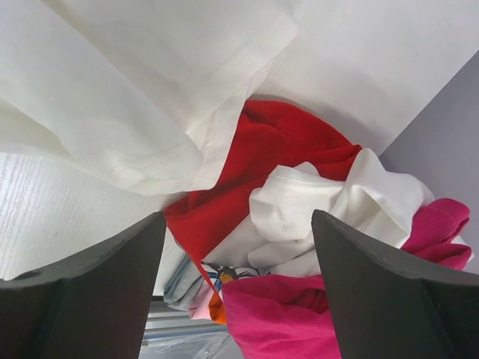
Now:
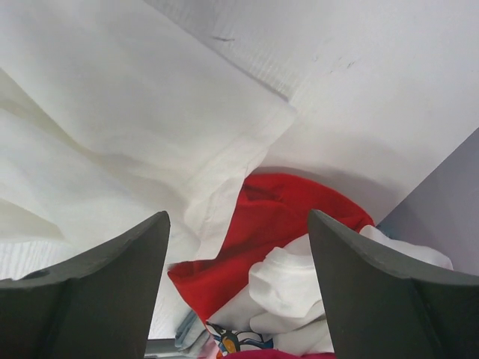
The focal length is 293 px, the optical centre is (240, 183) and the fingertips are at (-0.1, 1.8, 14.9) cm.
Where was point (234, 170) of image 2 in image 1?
[237, 87]
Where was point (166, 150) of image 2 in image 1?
[170, 57]
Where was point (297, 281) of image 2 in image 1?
[299, 199]
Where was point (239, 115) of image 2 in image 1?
[245, 21]
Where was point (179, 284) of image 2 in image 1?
[172, 223]
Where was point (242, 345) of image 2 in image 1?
[240, 278]
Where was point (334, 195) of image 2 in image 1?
[328, 129]
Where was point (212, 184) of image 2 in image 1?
[214, 101]
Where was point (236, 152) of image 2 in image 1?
[239, 64]
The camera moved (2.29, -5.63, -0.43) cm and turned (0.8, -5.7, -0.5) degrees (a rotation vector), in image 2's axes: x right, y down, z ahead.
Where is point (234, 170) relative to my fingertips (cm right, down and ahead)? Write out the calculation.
In image 1: (237, 87)
Lens distortion: small
Without the rotation = (237, 87) rotated by (-0.8, 5.7, 0.5) degrees = (267, 91)
Shift in y = 91 - 170 = -79 px
Pixels from centre = 91 - 183 = -92 px
Depth = (focal length × move down - pixels from centre × move ahead) / shift = (293 × (-5.63) - (-92) × (-0.43)) / (-79) = (-1649.59 - 39.56) / (-79) = -1689.15 / (-79) = 21.4 cm
Right of the camera = (x - centre x) × depth / focal length = (234 - 240) × 21.4 / 293 = -0.4 cm
Down from the camera = (y - centre y) × depth / focal length = (170 - 183) × 21.4 / 293 = -0.9 cm
Offset = (right, down, depth) - fingertips = (-0.4, -0.9, 21.4) - (-0.1, 1.8, 14.9) = (-0.3, -2.7, 6.5) cm
Would the fingertips close on that exact spot? no
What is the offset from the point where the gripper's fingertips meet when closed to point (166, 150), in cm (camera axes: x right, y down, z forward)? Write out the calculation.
In image 1: (170, 57)
Lens distortion: small
Without the rotation = (170, 57) rotated by (-0.8, 5.7, 0.5) degrees = (202, 64)
Shift in y = 64 - 150 = -86 px
Pixels from centre = 64 - 183 = -119 px
Depth = (focal length × move down - pixels from centre × move ahead) / shift = (293 × (-5.63) - (-119) × (-0.43)) / (-86) = (-1649.59 - 51.17) / (-86) = -1700.76 / (-86) = 19.8 cm
Right of the camera = (x - centre x) × depth / focal length = (166 - 240) × 19.8 / 293 = -5.0 cm
Down from the camera = (y - centre y) × depth / focal length = (150 - 183) × 19.8 / 293 = -2.2 cm
Offset = (right, down, depth) - fingertips = (-5.0, -2.2, 19.8) - (-0.1, 1.8, 14.9) = (-4.9, -4.0, 4.9) cm
Would the fingertips close on that exact spot? no
